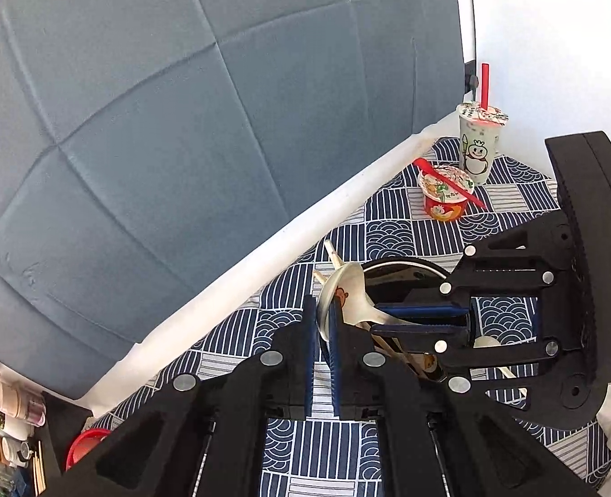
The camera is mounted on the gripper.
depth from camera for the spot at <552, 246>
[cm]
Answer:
10.9
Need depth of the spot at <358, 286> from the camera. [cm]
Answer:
14.9
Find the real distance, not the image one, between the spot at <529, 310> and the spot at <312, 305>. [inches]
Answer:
13.3
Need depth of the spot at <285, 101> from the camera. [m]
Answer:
0.327
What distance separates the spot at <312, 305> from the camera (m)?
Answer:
0.112
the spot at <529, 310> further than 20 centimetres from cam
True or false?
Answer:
true
